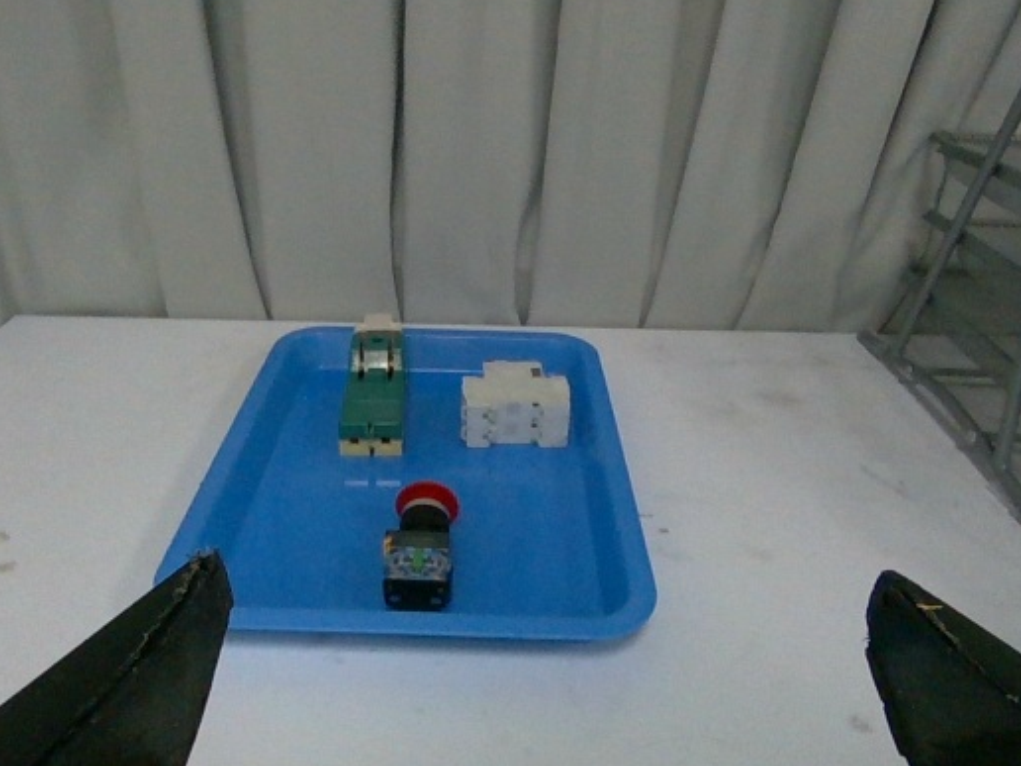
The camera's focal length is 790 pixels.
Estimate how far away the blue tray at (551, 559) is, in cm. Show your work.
True size ≈ 26.1 cm
Edges: (207, 476), (630, 488)
Apparent size = √((630 − 207)² + (488 − 476)²) = 423 px
Distance from the camera = focal length × true size / apparent size = 790 × 26.1 / 423 = 48.7 cm
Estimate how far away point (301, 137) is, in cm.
62.2
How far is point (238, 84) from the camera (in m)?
0.605
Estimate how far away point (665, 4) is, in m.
0.568
